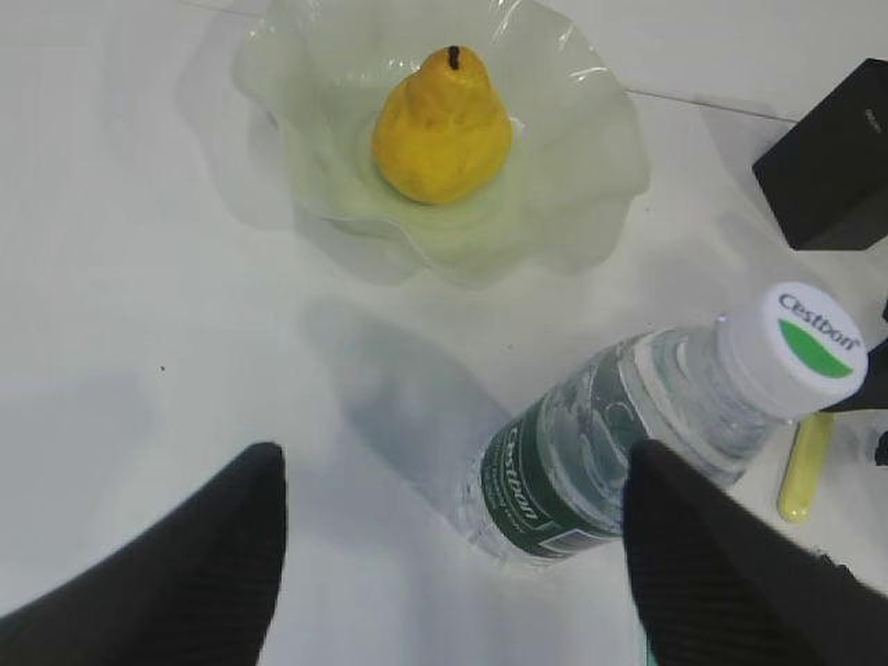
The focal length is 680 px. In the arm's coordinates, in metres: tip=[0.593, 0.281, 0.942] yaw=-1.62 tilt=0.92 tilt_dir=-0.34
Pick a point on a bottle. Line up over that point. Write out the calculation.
Bottle: pixel (612, 443)
Going straight down, the gripper lands at: (287, 598)
Error right in the image: about 0.074 m
Error up in the image: about 0.036 m
Image right, in the arm's axes = (cos(yaw), sin(yaw)) = (cos(-1.62), sin(-1.62)) = (-0.049, -0.999)
Image up, in the arm's axes = (-sin(yaw), cos(yaw)) = (0.999, -0.049)
Move = error right * image right + error up * image up = 0.074 * (-0.049, -0.999) + 0.036 * (0.999, -0.049) = (0.032, -0.076) m
New position = tip + move = (0.593, 0.281) + (0.032, -0.076) = (0.625, 0.205) m
Length of the move = sqrt(0.032^2 + (-0.076)^2) = 0.082 m
Already lined up (within 0.02 m)? 0.082 >= 0.02, so no
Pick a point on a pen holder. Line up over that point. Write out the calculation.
Pen holder: pixel (835, 160)
Going straight down, the gripper lands at: (287, 598)
Error right in the image: about 0.301 m
Error up in the image: about 0.265 m
Image right, in the arm's axes = (cos(yaw), sin(yaw)) = (cos(-1.62), sin(-1.62)) = (-0.049, -0.999)
Image up, in the arm's axes = (-sin(yaw), cos(yaw)) = (0.999, -0.049)
Move = error right * image right + error up * image up = 0.301 * (-0.049, -0.999) + 0.265 * (0.999, -0.049) = (0.250, -0.314) m
New position = tip + move = (0.593, 0.281) + (0.250, -0.314) = (0.843, -0.033) m
Length of the move = sqrt(0.250^2 + (-0.314)^2) = 0.401 m
Already lined up (within 0.02 m)? 0.401 >= 0.02, so no
